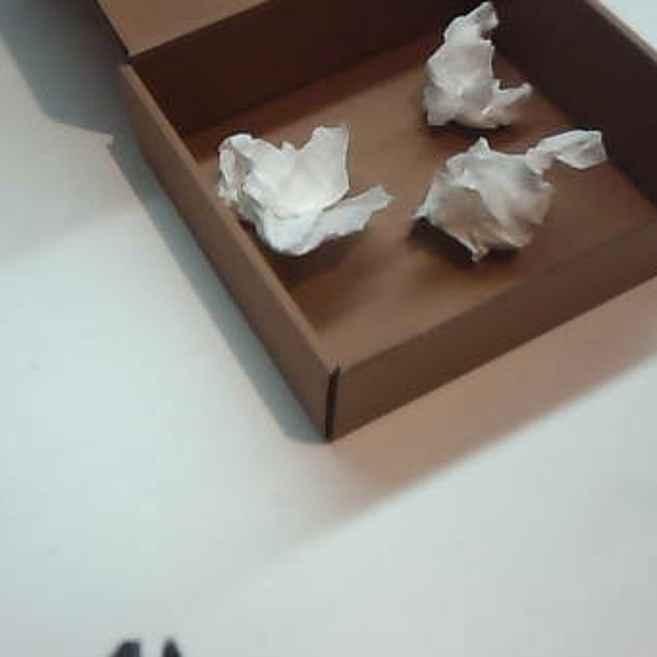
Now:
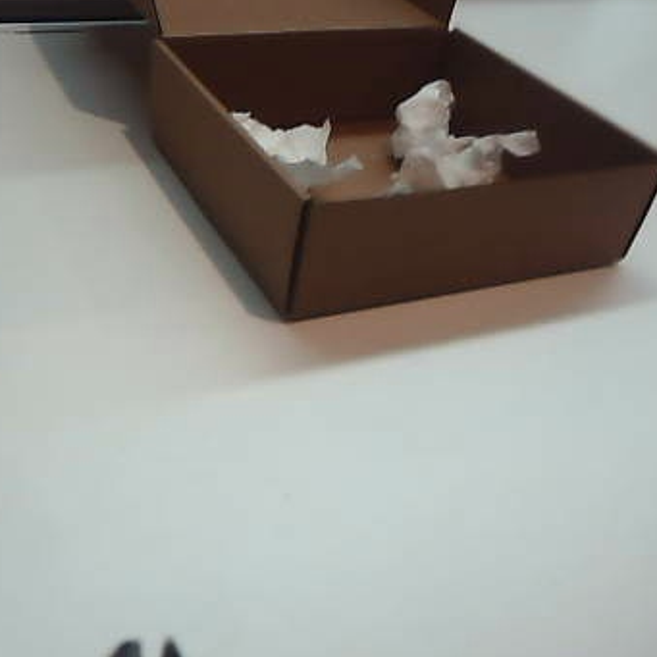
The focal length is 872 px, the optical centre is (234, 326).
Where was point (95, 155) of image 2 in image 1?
[83, 198]
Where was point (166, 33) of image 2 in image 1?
[131, 51]
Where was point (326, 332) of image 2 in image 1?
[371, 447]
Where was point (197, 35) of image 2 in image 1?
[169, 39]
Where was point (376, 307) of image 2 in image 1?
[424, 393]
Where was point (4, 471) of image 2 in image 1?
out of view
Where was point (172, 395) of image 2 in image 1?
[219, 586]
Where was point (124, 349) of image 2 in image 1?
[160, 524]
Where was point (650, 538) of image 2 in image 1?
out of view
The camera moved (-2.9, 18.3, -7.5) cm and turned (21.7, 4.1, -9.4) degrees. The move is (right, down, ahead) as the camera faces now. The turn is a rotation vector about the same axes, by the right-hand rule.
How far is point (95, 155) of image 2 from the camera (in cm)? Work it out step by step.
Same point in image 1: (83, 198)
Lens distortion: small
With the camera's turn undone = (83, 198) rotated by (-21.7, -4.1, 9.4) degrees = (11, 503)
Disparity in y = 503 - 155 = 348 px
Pixels from centre = 503 - 326 = 177 px
Depth = (focal length · move down - pixels from centre · move ahead) / disparity = (872 · 18.3 - 177 · (-7.5)) / 348 = (15957.6 - (-1327.5)) / 348 = 17285.1 / 348 = 49.7 cm
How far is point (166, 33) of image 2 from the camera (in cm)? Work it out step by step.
Same point in image 1: (131, 51)
Lens distortion: small
With the camera's turn undone = (131, 51) rotated by (-21.7, -4.1, 9.4) degrees = (91, 370)
Disparity in y = 370 - 33 = 337 px
Pixels from centre = 370 - 326 = 44 px
Depth = (focal length · move down - pixels from centre · move ahead) / disparity = (872 · 18.3 - 44 · (-7.5)) / 337 = (15957.6 - (-330)) / 337 = 16287.6 / 337 = 48.3 cm
